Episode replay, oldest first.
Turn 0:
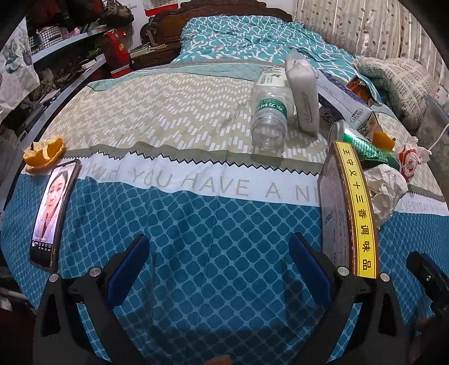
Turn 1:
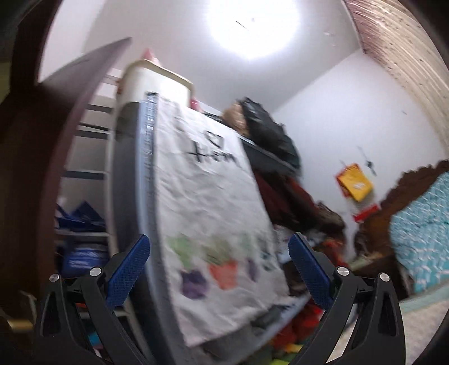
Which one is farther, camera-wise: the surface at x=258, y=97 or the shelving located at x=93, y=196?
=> That's the surface at x=258, y=97.
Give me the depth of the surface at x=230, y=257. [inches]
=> Somewhere near 22.8 inches.
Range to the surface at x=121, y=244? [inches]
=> Approximately 21.6 inches.
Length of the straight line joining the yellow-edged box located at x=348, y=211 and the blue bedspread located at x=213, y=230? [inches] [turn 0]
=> My estimate is 4.3 inches.
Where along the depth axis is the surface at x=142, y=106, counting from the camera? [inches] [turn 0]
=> Estimated at 11.0 inches.
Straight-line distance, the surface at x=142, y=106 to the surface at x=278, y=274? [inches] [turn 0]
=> I'd say 13.3 inches.
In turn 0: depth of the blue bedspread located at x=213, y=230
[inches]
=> Close to 5.8 inches.
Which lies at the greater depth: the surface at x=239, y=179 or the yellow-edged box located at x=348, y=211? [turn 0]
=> The surface at x=239, y=179.
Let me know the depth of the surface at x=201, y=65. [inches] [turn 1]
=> Approximately 70.1 inches.
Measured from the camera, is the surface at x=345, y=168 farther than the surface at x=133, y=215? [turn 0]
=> nope
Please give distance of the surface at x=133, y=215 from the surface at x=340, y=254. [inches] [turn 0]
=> Straight line: 7.1 inches.
